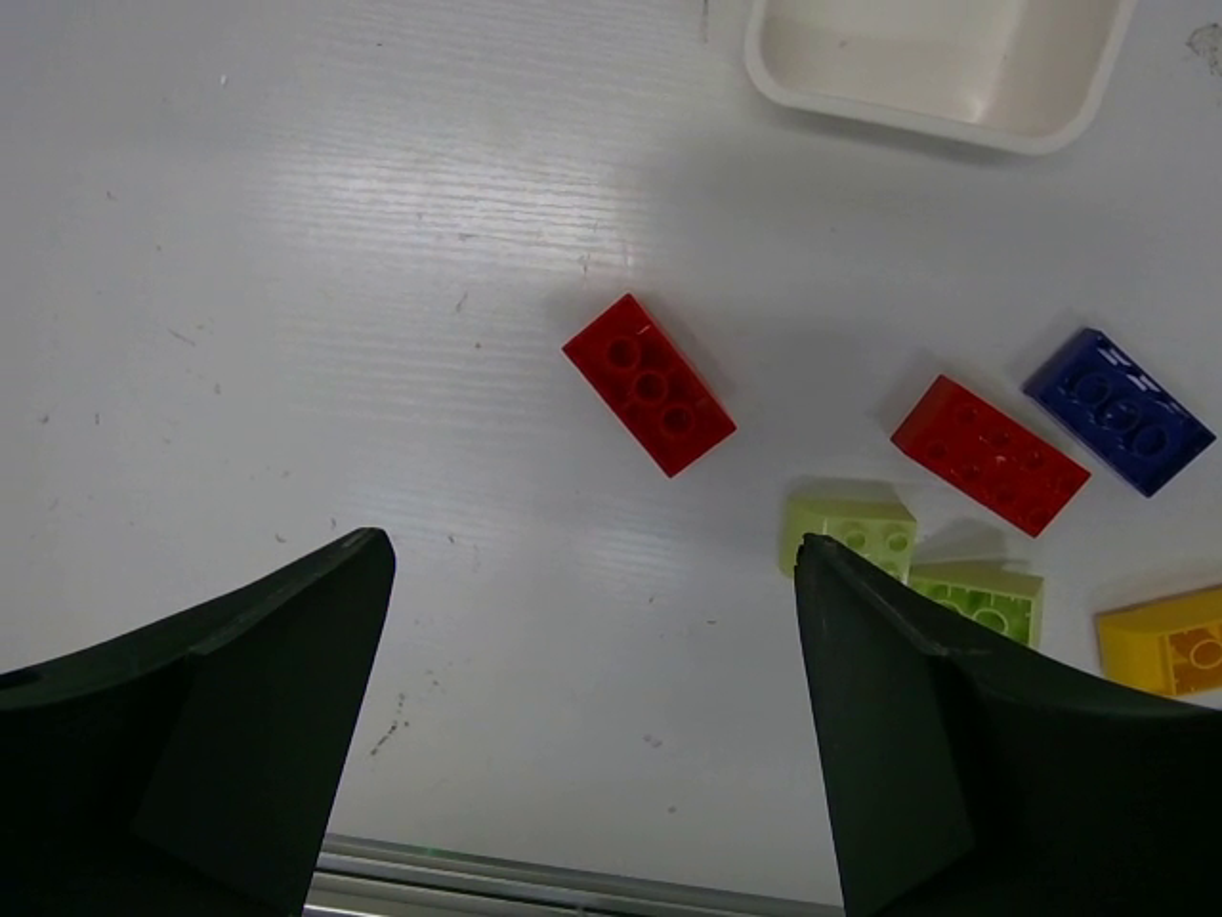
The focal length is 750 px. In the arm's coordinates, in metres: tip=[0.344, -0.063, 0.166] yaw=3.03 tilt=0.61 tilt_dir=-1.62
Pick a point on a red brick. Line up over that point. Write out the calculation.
Red brick: at (648, 383)
Where the gripper would land: (612, 414)
Error right in the image ~ 0.013 m
Error up in the image ~ 0.011 m
Image right, in the arm's axes = (cos(yaw), sin(yaw)) = (cos(3.03), sin(3.03)) = (-0.994, 0.111)
Image up, in the arm's axes = (-sin(yaw), cos(yaw)) = (-0.111, -0.994)
Move = error right * image right + error up * image up = 0.013 * (-0.994, 0.111) + 0.011 * (-0.111, -0.994) = (-0.014, -0.009) m
Target = tip + move = (0.344, -0.063) + (-0.014, -0.009) = (0.330, -0.072) m
Length of the move = sqrt((-0.014)**2 + (-0.009)**2) = 0.017 m
Lined up before the move (within 0.02 m)? 0.017 < 0.02, so yes
